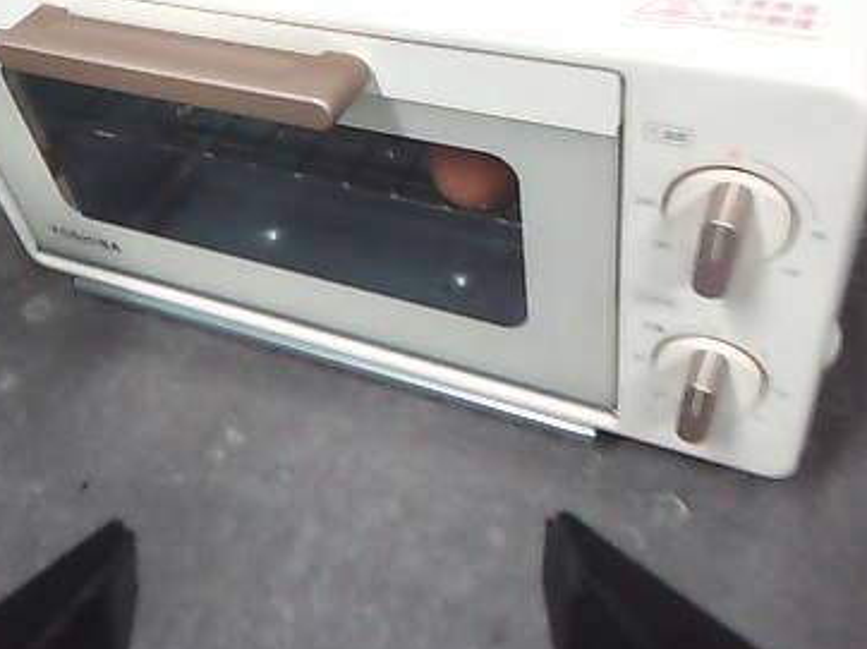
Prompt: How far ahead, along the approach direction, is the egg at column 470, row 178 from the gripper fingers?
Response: ~283 mm.

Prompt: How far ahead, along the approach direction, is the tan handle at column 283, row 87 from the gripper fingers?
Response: ~227 mm.

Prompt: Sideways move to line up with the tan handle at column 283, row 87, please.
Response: Left by 15 mm.

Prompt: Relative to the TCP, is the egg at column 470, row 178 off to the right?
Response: Yes.

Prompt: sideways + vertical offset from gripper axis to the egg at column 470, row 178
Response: Right by 51 mm, down by 32 mm.

